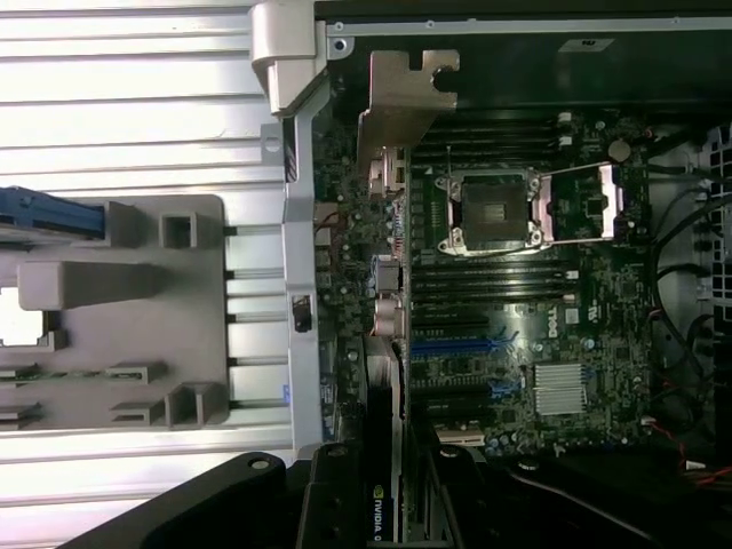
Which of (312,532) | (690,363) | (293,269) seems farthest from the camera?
(690,363)

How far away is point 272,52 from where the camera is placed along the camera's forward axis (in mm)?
241

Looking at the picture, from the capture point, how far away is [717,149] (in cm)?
40.1

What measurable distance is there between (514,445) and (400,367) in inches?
12.42

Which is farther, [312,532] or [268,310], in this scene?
[268,310]

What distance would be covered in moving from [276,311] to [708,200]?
16.10 inches

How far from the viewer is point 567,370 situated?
0.40 meters

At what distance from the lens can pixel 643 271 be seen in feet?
1.32

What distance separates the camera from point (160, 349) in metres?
0.41

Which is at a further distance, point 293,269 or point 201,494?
point 293,269

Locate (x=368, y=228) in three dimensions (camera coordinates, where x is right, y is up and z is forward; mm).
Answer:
(3, 45, 394)

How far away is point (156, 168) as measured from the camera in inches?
16.10

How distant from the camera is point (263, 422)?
415 mm

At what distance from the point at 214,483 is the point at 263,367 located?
333 mm

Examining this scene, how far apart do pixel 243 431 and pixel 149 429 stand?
3.42 inches

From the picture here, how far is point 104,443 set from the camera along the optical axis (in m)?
0.41

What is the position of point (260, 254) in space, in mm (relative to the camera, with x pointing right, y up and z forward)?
(-96, 23, 412)

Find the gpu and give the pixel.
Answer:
(386, 342)
